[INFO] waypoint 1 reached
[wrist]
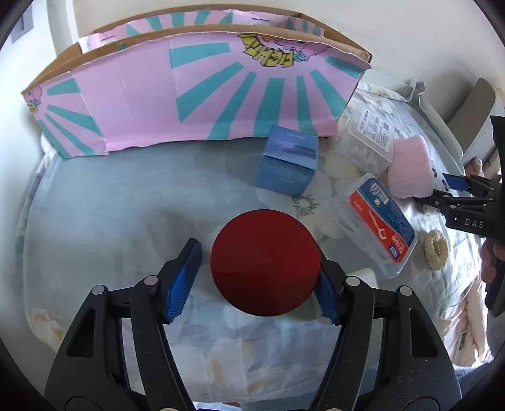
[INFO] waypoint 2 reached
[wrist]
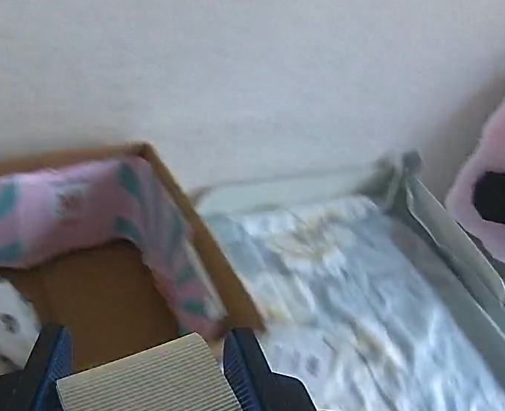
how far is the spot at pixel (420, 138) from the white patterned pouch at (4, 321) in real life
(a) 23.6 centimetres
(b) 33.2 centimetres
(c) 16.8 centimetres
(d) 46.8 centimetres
(d) 46.8 centimetres
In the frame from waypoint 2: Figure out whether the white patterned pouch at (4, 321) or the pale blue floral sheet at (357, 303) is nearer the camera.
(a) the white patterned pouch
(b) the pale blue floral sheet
(a) the white patterned pouch
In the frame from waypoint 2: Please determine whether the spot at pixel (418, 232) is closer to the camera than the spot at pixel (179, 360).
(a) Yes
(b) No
(b) No
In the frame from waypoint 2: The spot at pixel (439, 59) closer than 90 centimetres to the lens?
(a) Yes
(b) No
(a) Yes
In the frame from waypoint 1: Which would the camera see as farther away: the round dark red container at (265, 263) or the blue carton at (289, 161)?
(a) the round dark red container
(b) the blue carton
(b) the blue carton
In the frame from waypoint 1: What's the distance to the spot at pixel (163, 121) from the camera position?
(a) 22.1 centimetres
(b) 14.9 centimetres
(b) 14.9 centimetres
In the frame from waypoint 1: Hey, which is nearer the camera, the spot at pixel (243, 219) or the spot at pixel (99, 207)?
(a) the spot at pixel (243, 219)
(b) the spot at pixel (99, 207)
(a) the spot at pixel (243, 219)
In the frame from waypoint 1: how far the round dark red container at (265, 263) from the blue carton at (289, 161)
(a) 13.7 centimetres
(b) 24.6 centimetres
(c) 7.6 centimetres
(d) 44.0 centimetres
(c) 7.6 centimetres
